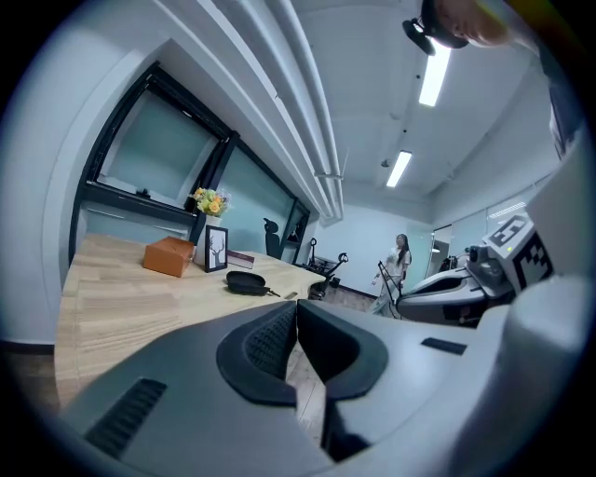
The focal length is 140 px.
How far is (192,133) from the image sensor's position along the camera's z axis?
0.841 meters

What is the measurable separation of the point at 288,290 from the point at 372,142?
312.2cm

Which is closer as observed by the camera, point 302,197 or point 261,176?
point 261,176

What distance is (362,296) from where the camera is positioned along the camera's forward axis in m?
3.635

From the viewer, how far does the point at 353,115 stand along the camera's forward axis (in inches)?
72.65

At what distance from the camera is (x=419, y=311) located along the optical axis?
115 mm

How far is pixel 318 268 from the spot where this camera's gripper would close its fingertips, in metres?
3.066

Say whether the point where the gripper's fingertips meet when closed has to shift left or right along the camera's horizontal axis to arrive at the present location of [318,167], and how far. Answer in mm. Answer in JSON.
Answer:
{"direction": "right", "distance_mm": 289}

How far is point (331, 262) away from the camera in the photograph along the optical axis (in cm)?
357.9

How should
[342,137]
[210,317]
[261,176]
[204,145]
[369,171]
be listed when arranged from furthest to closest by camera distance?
[369,171] → [342,137] → [261,176] → [204,145] → [210,317]

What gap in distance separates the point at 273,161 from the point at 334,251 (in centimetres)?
314.1

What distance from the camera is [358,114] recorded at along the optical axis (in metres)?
1.783

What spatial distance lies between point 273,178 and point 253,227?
0.765m

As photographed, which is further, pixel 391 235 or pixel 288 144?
pixel 391 235

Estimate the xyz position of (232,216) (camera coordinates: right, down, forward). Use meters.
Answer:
(-0.735, -0.215, 1.507)

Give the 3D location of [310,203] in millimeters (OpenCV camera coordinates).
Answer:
(286, -680, 2932)

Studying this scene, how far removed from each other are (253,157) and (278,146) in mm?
324

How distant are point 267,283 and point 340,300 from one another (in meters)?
2.850

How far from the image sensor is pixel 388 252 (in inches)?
141.68

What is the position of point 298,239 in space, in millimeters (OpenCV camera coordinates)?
(35, 115, 3636)

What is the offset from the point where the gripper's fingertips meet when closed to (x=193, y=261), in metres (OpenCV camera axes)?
(-0.502, 0.070, 0.465)

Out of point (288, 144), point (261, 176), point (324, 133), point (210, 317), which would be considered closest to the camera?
point (210, 317)

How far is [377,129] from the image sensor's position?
6.429ft

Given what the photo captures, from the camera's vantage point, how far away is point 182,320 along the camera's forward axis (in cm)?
23.1

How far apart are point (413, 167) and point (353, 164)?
1.483 metres

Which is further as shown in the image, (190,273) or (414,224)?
(414,224)

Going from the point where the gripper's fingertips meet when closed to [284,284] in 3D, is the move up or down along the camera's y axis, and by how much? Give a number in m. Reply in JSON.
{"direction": "down", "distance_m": 0.211}
